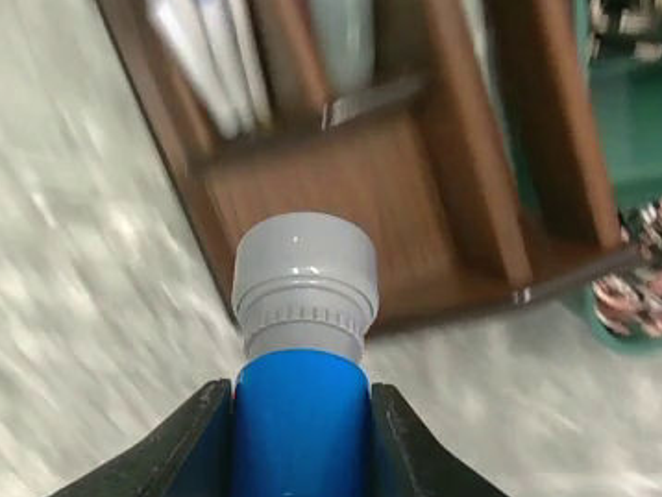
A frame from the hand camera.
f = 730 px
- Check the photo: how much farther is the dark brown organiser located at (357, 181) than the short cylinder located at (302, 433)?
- around 15 centimeters
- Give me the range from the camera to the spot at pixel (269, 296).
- around 15 centimeters
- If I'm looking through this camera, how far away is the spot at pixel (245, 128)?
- around 31 centimeters
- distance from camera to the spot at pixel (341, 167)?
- around 27 centimeters
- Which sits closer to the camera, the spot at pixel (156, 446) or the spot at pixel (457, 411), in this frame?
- the spot at pixel (156, 446)
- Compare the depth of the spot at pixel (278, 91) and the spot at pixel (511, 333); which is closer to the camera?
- the spot at pixel (278, 91)
